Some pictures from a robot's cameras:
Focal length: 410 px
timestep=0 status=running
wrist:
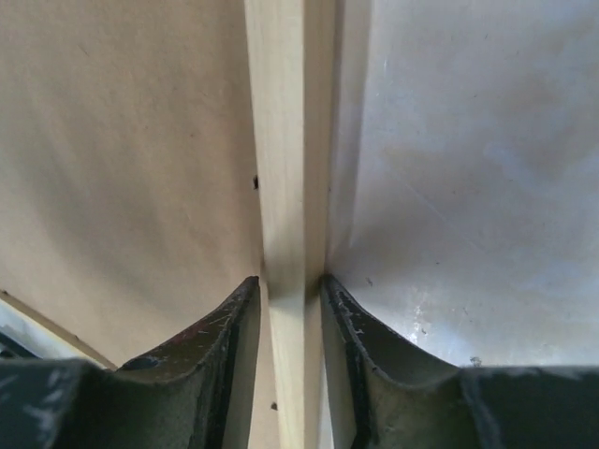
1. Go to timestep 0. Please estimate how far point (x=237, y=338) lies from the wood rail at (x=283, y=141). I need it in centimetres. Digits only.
5.3
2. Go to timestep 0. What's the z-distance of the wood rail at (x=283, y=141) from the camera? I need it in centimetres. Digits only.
11.1
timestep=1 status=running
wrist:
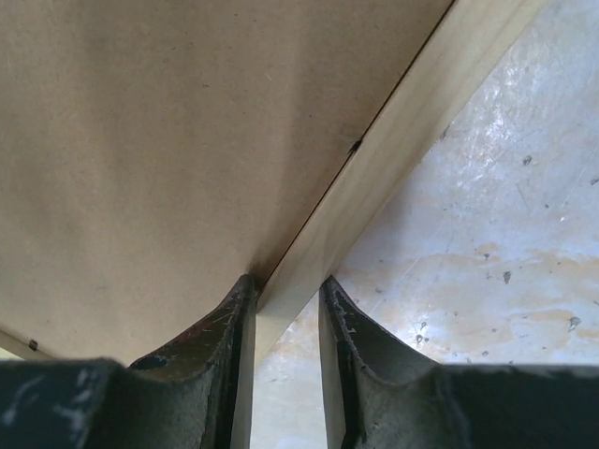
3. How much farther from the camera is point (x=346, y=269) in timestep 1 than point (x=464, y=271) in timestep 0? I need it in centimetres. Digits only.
3.0
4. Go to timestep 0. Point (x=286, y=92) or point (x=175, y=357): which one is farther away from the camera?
point (x=286, y=92)
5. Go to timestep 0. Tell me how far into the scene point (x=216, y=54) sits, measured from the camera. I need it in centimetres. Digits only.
11.8
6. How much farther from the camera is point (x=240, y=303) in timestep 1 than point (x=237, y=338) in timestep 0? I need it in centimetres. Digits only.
2.3
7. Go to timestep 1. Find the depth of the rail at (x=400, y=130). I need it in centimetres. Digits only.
10.9
